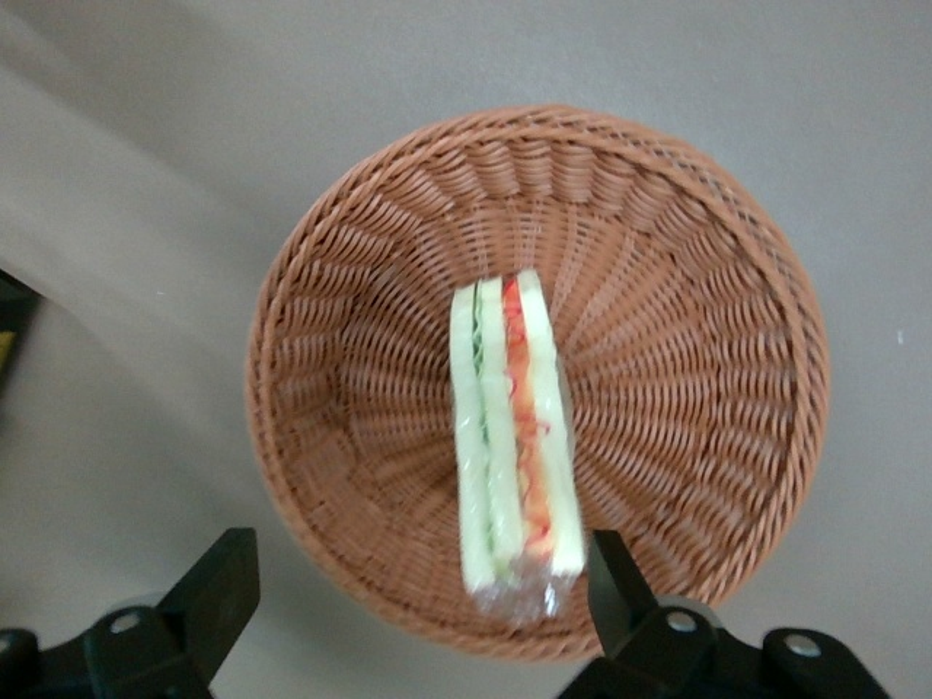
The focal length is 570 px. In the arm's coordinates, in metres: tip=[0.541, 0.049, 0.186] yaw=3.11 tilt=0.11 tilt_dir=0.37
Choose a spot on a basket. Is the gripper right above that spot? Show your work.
Basket: pixel (366, 261)
Spot straight below the gripper: (463, 431)
Gap right in the picture ≈ -0.060 m
Gap up in the picture ≈ 0.072 m
Picture right, in the arm's axes = (cos(yaw), sin(yaw)) = (cos(3.11), sin(3.11)) = (-1.000, 0.032)
Picture up, in the arm's axes = (-sin(yaw), cos(yaw)) = (-0.032, -1.000)
Move = gap right · picture right + gap up · picture up = -0.060 · (-1.000, 0.032) + 0.072 · (-0.032, -1.000) = (0.058, -0.074) m
Target = tip + move = (0.541, 0.049) + (0.058, -0.074) = (0.599, -0.025) m
Distance to move = √(0.058² + (-0.074)²) = 0.094 m
Lined up (within 0.02 m)? 0.094 ≥ 0.02, so no
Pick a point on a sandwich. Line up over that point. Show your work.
Sandwich: pixel (514, 437)
Spot straight below the gripper: (463, 431)
Gap right in the picture ≈ 0.023 m
Gap up in the picture ≈ 0.000 m
Picture right, in the arm's axes = (cos(yaw), sin(yaw)) = (cos(3.11), sin(3.11)) = (-1.000, 0.032)
Picture up, in the arm's axes = (-sin(yaw), cos(yaw)) = (-0.032, -1.000)
Move = gap right · picture right + gap up · picture up = 0.023 · (-1.000, 0.032) + 0.000 · (-0.032, -1.000) = (-0.023, 0.001) m
Target = tip + move = (0.541, 0.049) + (-0.023, 0.001) = (0.518, 0.050) m
Distance to move = √((-0.023)² + 0.001²) = 0.023 m
Lined up before moving (within 0.02 m)? 0.023 ≥ 0.02, so no
